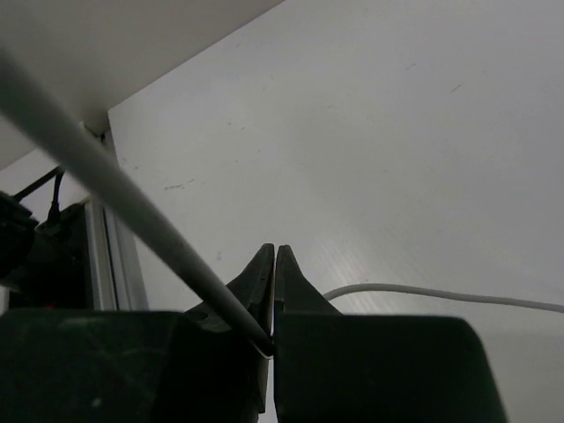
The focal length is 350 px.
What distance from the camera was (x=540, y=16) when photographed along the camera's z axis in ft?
1.233

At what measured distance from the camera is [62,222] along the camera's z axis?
0.427 metres

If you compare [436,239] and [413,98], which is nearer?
[436,239]

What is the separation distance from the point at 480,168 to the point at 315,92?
0.215m

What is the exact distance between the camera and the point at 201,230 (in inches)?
14.35

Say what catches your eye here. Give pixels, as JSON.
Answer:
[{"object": "thin grey cable", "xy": [115, 189]}, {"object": "pale strand", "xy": [423, 291]}]

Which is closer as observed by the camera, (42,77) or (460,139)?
(460,139)

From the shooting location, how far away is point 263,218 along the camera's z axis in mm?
346

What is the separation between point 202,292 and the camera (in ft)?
0.218

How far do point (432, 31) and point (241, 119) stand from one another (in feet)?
0.853

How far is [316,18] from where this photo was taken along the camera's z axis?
0.520 metres

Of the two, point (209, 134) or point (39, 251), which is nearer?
point (39, 251)

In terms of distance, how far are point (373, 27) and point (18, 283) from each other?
1.673 ft

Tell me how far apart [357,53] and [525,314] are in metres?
0.353

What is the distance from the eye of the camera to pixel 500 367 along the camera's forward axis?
0.219 meters

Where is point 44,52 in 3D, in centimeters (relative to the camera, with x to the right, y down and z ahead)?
(-34.2, -21.8, 47.7)

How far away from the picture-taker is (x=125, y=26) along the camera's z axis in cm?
50.2

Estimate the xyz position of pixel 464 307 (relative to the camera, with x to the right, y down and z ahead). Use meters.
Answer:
(0.125, 0.070, 0.244)
